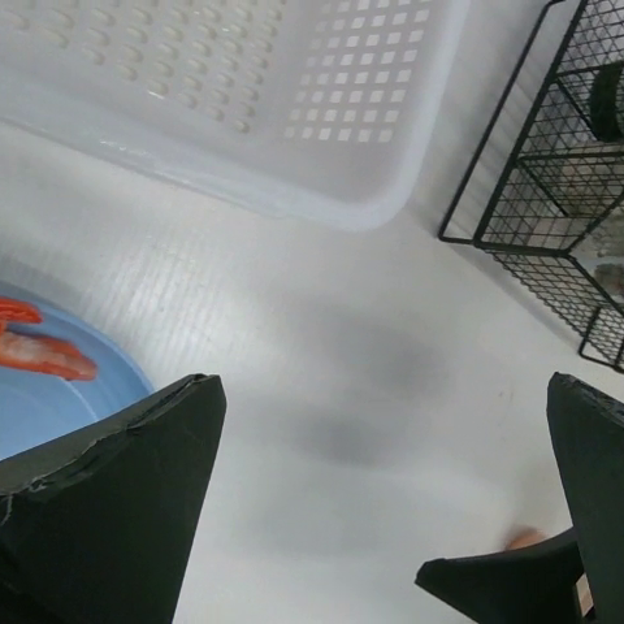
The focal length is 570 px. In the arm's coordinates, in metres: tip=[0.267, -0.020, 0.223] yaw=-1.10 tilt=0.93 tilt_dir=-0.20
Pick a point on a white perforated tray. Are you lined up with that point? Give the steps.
White perforated tray: at (260, 100)
Going straight down, the gripper lands at: (141, 294)
Offset right in the image ≈ 0.072 m
Offset up in the image ≈ 0.106 m
Image right, in the arm's axes = (cos(yaw), sin(yaw)) = (cos(-1.10), sin(-1.10)) = (0.454, -0.891)
Image up, in the arm's axes = (-sin(yaw), cos(yaw)) = (0.891, 0.454)
Move = offset right × image right + offset up × image up = 0.072 × (0.454, -0.891) + 0.106 × (0.891, 0.454) = (0.127, -0.016) m
New position = tip + move = (0.267, -0.020) + (0.127, -0.016) = (0.394, -0.036) m
Distance to move = √(0.127² + (-0.016)²) = 0.128 m
Lined up (within 0.02 m)? 0.128 ≥ 0.02, so no
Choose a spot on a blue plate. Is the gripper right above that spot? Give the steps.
Blue plate: at (7, 408)
Going straight down, the gripper lands at: (141, 294)
Offset right in the image ≈ -0.068 m
Offset up in the image ≈ -0.050 m
Image right, in the arm's axes = (cos(yaw), sin(yaw)) = (cos(-1.10), sin(-1.10)) = (0.454, -0.891)
Image up, in the arm's axes = (-sin(yaw), cos(yaw)) = (0.891, 0.454)
Move = offset right × image right + offset up × image up = -0.068 × (0.454, -0.891) + (-0.050) × (0.891, 0.454) = (-0.075, 0.038) m
New position = tip + move = (0.267, -0.020) + (-0.075, 0.038) = (0.192, 0.018) m
Distance to move = √((-0.075)² + 0.038²) = 0.084 m
Lined up (within 0.02 m)? 0.084 ≥ 0.02, so no
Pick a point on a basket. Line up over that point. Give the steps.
Basket: at (573, 182)
Going straight down, the gripper lands at: (141, 294)
Offset right in the image ≈ 0.309 m
Offset up in the image ≈ 0.064 m
Image right, in the arm's axes = (cos(yaw), sin(yaw)) = (cos(-1.10), sin(-1.10)) = (0.454, -0.891)
Image up, in the arm's axes = (-sin(yaw), cos(yaw)) = (0.891, 0.454)
Move = offset right × image right + offset up × image up = 0.309 × (0.454, -0.891) + 0.064 × (0.891, 0.454) = (0.197, -0.246) m
New position = tip + move = (0.267, -0.020) + (0.197, -0.246) = (0.464, -0.266) m
Distance to move = √(0.197² + (-0.246)²) = 0.315 m
Already lined up (within 0.02 m)? 0.315 ≥ 0.02, so no
